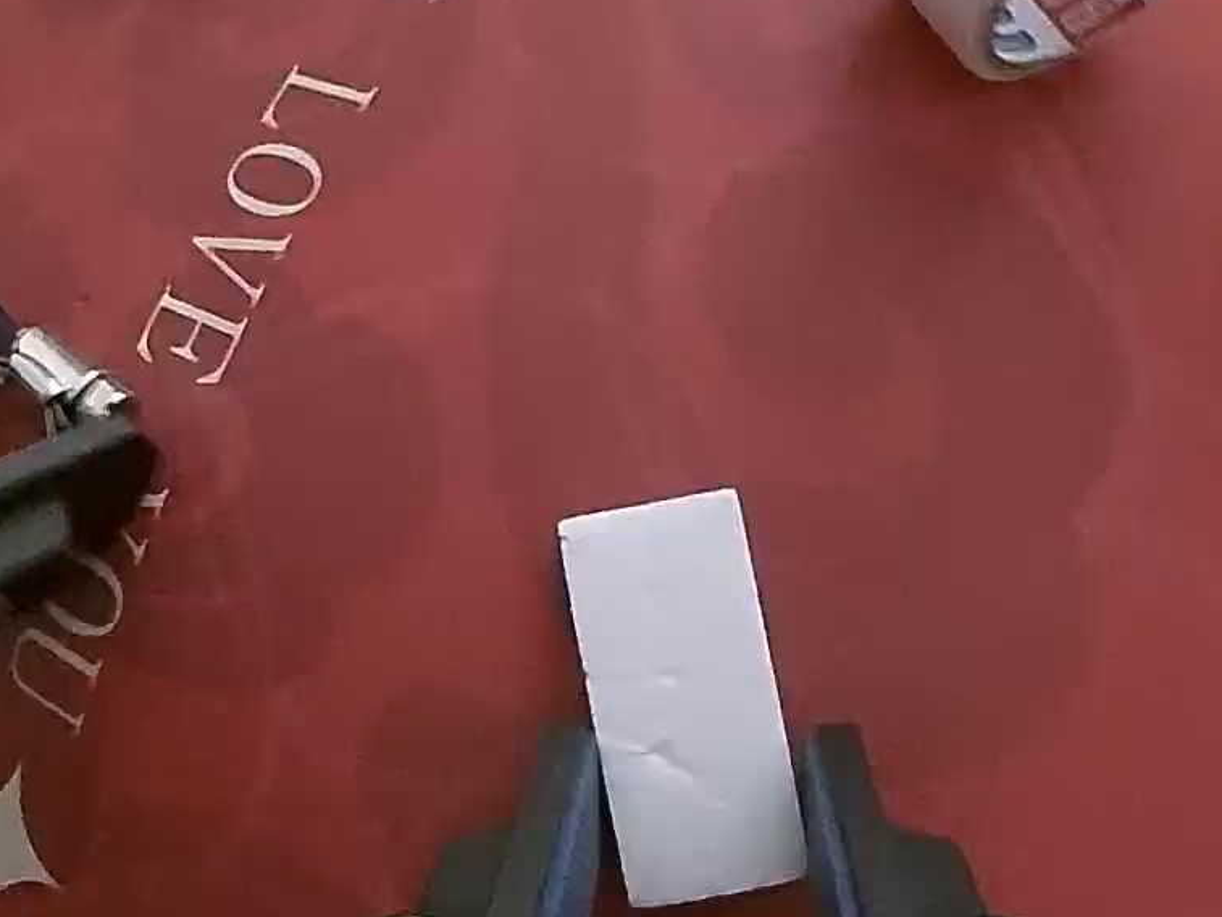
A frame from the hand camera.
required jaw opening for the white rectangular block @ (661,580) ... 22 mm
